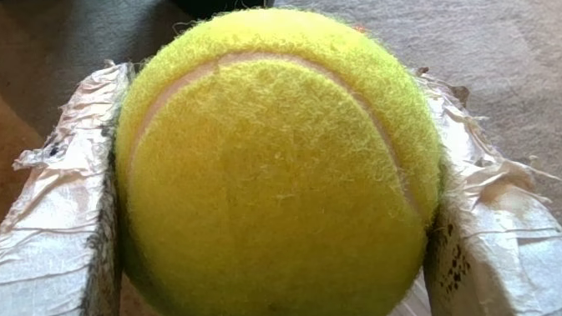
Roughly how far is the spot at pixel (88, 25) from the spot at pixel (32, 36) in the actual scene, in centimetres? 9.9
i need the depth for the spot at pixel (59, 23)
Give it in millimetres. 912
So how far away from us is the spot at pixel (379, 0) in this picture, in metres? 0.987
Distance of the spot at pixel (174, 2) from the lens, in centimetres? 95.4
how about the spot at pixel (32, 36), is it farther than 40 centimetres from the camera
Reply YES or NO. YES
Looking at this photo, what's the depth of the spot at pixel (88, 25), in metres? 0.915
